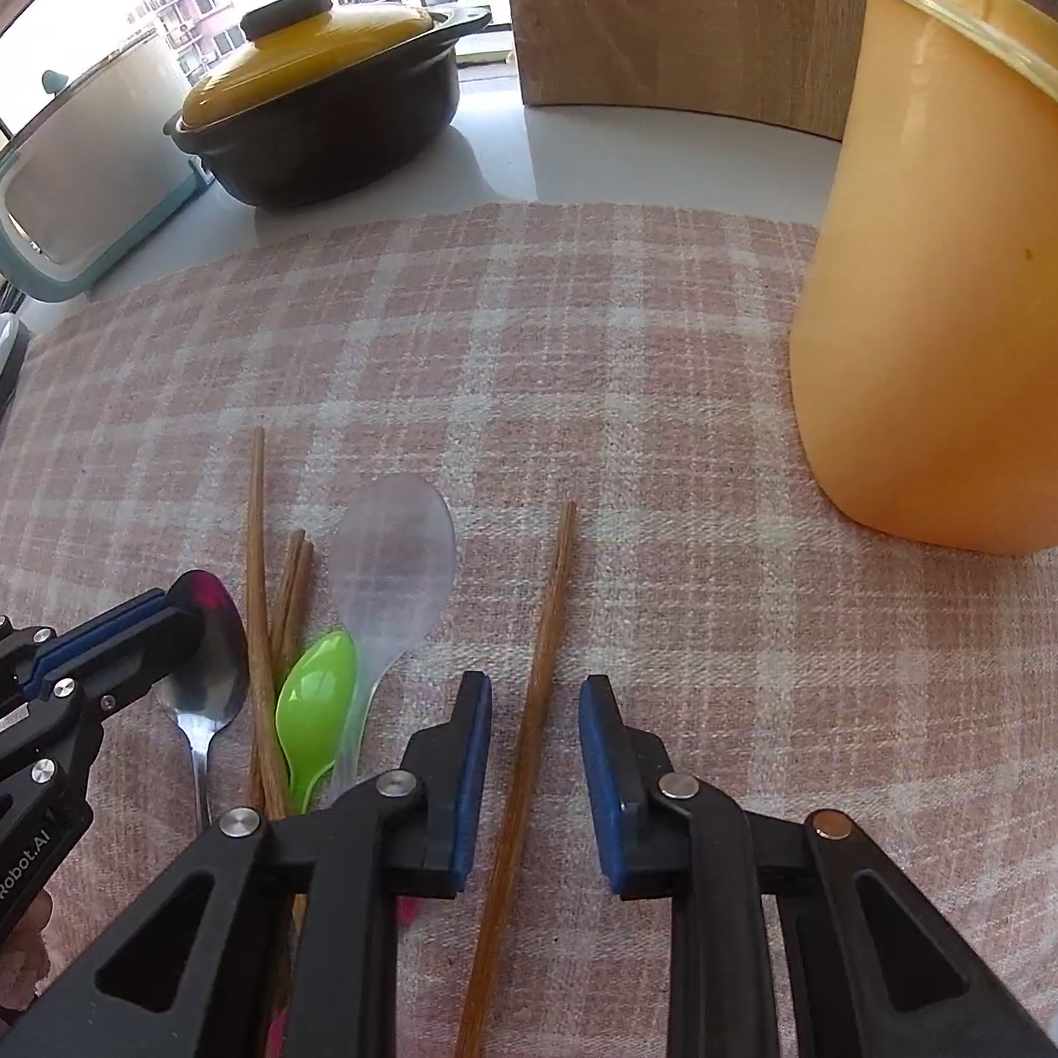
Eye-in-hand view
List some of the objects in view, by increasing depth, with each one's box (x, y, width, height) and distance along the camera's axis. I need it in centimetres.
wooden chopstick: [454, 501, 122, 557]; 11.3 cm
green plastic spoon: [275, 628, 81, 187]; 12.8 cm
wooden chopstick: [246, 427, 42, 393]; 12.8 cm
wooden chopstick: [277, 539, 37, 143]; 14.1 cm
wooden chopstick: [269, 529, 36, 160]; 14.5 cm
clear plastic spoon: [329, 473, 127, 326]; 14.6 cm

